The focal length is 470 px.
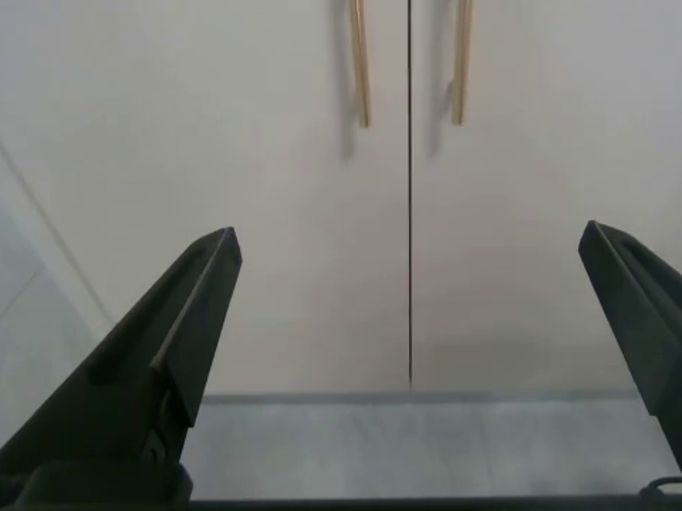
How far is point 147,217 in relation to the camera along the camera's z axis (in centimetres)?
52.1

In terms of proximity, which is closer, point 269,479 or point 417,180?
point 417,180

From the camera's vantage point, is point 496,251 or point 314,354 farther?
point 314,354

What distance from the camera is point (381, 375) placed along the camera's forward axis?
72.1 cm

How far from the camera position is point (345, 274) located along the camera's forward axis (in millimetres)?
571

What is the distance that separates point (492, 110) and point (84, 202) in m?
0.43

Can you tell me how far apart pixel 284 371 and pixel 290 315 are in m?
0.13

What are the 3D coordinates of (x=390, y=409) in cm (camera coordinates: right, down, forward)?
(9.3, 28.7, 85.6)

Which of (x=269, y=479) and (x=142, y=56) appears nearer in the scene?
(x=142, y=56)

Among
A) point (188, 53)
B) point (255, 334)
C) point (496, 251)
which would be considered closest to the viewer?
point (188, 53)

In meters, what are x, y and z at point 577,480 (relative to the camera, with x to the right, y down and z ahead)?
(0.390, 0.371, 0.723)

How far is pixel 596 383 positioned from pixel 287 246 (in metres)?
0.55

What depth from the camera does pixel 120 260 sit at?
0.57 metres

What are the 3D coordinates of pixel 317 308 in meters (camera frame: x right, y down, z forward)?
(-0.029, 0.070, 0.615)

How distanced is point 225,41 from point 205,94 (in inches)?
2.07

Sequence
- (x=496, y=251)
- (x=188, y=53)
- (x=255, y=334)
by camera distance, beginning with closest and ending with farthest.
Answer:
(x=188, y=53), (x=496, y=251), (x=255, y=334)

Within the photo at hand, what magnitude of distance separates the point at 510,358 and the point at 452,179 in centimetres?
34.5

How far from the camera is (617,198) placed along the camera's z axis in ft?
1.55

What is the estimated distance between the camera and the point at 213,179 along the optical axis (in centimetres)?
48.5

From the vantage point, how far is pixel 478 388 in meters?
0.74

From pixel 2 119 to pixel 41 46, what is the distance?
94mm

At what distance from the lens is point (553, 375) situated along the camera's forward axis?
70.4cm

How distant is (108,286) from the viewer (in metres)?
0.60
